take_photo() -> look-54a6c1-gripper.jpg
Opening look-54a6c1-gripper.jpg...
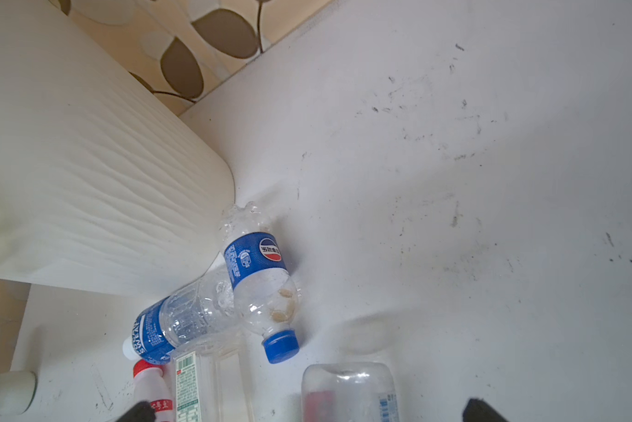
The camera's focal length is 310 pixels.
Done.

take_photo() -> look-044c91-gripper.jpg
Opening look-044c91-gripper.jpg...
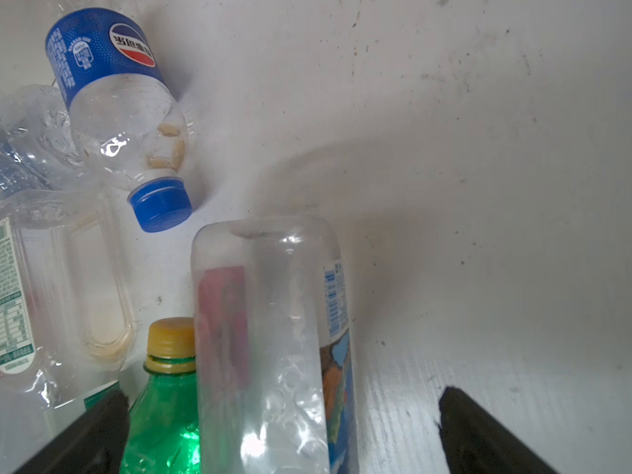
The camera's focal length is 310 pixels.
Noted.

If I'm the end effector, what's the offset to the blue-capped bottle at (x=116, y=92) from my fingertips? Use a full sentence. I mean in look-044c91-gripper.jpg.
8.9 cm left, 7.5 cm up and 11.5 cm forward to get there.
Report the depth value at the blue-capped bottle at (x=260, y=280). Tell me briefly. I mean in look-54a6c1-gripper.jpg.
About 28.7 cm from the camera.
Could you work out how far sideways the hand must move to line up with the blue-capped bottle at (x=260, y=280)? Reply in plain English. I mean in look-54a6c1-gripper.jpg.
4.4 cm left to line up with the blue-capped bottle at (x=260, y=280).
